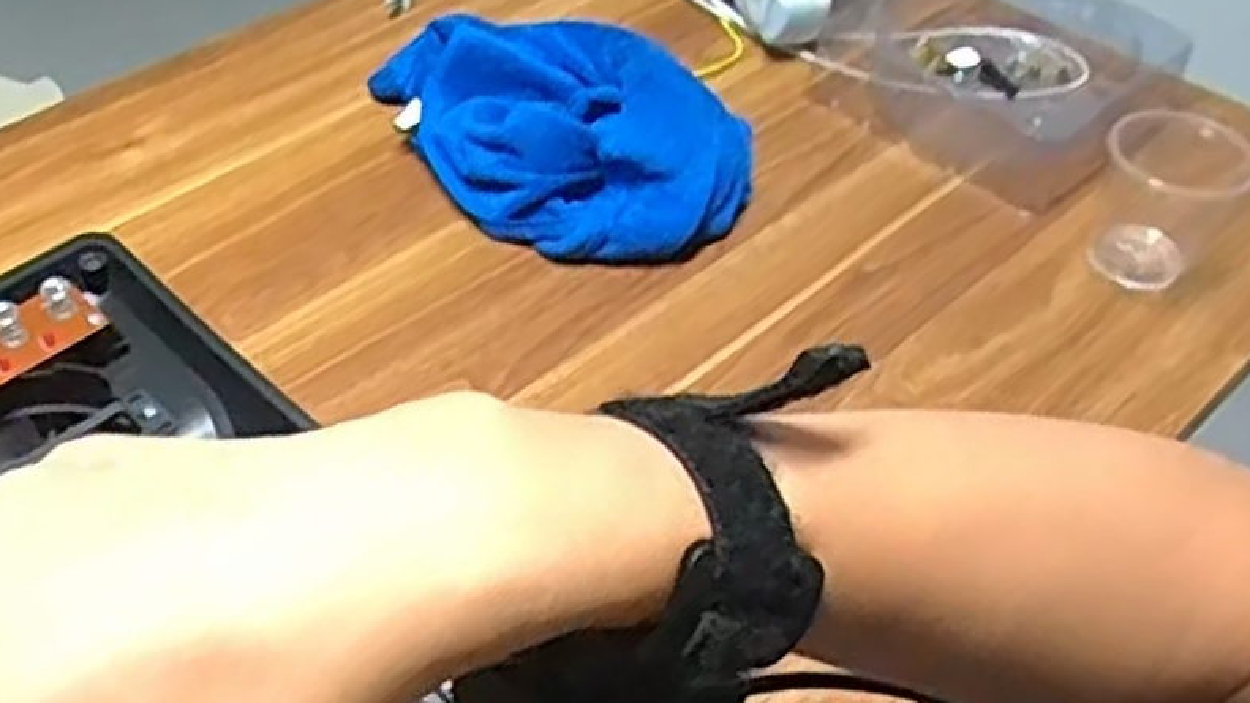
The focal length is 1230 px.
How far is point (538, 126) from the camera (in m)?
0.693
